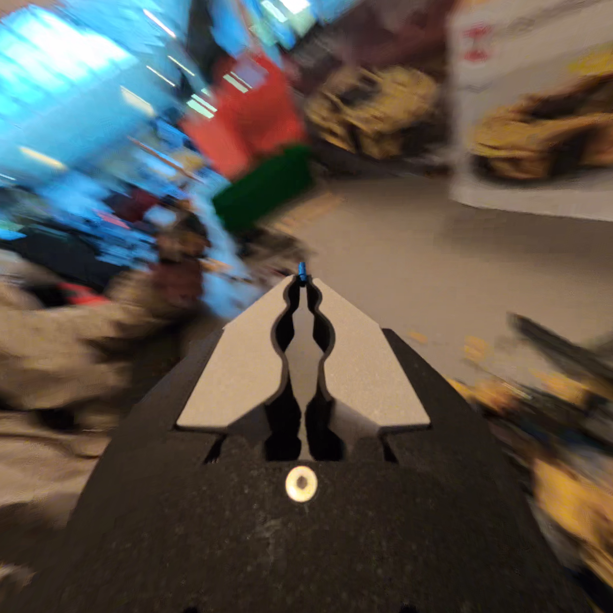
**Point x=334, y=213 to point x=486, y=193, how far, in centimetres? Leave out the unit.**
26.1

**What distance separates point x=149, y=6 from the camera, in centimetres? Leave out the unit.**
397.2

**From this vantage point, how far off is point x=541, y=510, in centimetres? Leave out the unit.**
12.0

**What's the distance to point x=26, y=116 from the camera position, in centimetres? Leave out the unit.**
382.8

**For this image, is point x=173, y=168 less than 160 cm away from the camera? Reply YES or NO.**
NO

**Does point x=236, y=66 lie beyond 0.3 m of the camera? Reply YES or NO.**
YES

